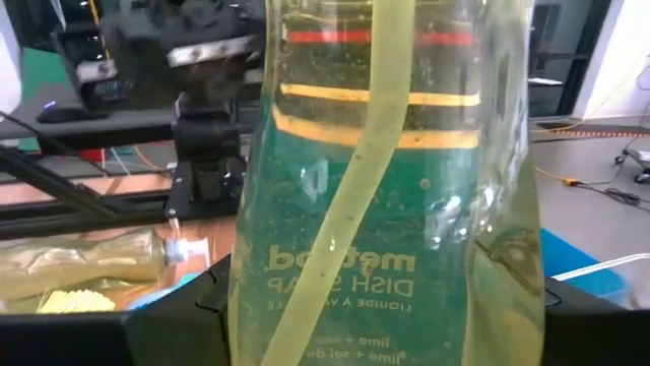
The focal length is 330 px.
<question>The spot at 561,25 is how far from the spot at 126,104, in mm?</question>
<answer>~3748 mm</answer>
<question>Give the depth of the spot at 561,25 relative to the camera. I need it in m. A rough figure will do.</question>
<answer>~2.92 m</answer>
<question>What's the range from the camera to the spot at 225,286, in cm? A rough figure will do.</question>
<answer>~7 cm</answer>
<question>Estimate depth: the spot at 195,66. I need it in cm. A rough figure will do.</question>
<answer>~24 cm</answer>
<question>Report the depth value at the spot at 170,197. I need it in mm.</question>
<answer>~495 mm</answer>
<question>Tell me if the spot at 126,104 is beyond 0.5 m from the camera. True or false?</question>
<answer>false</answer>
